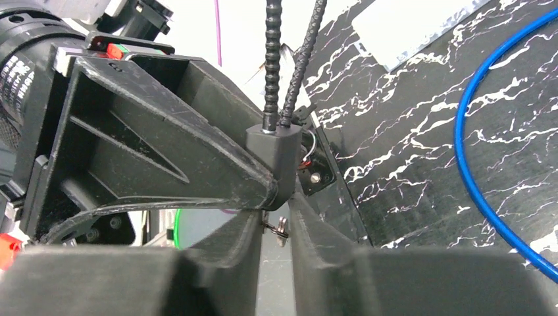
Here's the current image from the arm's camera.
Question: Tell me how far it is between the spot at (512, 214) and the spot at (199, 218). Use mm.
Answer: 640 mm.

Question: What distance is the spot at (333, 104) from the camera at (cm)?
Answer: 57.6 cm.

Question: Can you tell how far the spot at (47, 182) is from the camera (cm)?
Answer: 12.0 cm.

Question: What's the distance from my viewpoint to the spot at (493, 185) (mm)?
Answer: 360 mm.

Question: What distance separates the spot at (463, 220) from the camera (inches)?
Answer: 14.5 in.

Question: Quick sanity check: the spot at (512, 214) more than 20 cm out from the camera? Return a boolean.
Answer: True

